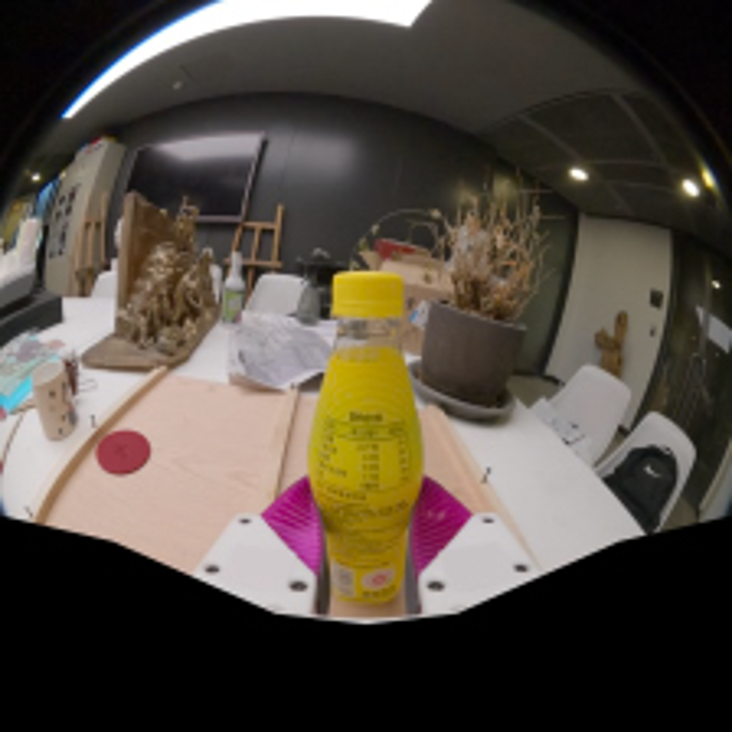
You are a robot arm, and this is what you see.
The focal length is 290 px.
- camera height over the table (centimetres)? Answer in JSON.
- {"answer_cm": 24.3}
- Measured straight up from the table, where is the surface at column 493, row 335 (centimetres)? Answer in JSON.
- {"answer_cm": 17.4}
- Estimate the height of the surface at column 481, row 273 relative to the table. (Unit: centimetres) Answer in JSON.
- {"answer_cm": 28.4}
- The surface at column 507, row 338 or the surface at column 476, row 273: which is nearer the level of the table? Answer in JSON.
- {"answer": "surface at column 507, row 338"}
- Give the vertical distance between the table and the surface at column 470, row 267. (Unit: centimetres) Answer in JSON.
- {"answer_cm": 29.0}
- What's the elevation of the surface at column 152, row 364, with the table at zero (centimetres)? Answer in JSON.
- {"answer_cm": 0.0}
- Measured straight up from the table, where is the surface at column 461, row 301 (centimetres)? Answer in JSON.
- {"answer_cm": 21.3}
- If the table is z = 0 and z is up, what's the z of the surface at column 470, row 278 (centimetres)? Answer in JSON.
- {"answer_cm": 26.5}
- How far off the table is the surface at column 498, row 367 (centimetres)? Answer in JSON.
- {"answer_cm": 11.5}
